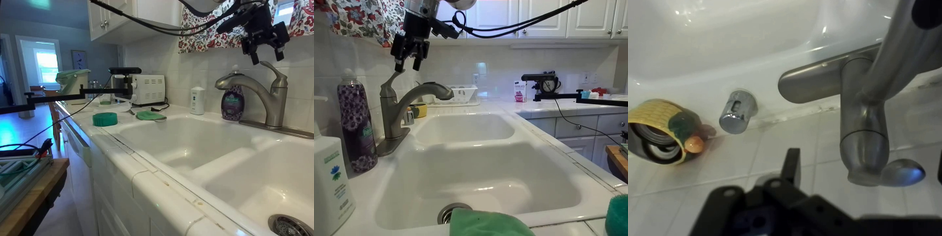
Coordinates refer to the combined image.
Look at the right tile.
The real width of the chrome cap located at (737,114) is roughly 4.1 cm.
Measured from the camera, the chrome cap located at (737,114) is 38.2 cm away.
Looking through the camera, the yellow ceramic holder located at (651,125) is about 40.3 cm away.
